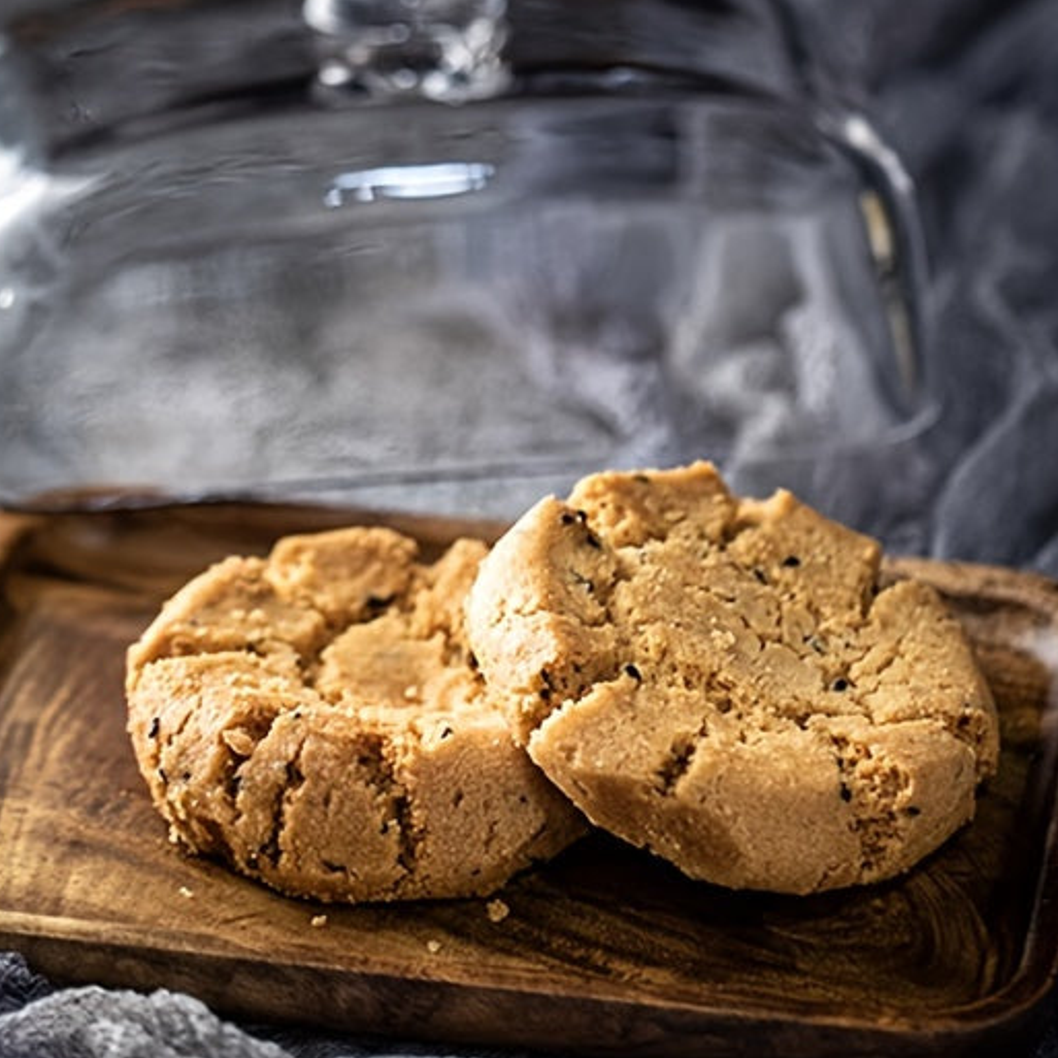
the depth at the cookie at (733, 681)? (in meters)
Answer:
I'd estimate 0.634 m.
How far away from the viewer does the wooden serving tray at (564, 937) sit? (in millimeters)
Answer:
The wooden serving tray at (564, 937) sits about 625 mm away.
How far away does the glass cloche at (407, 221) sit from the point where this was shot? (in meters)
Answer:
Estimated at 0.757 m.
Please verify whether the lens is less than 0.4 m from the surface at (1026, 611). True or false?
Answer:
false
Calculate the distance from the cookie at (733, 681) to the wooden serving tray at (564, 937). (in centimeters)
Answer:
I'd say 4.7 cm.
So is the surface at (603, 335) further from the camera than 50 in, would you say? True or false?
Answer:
false
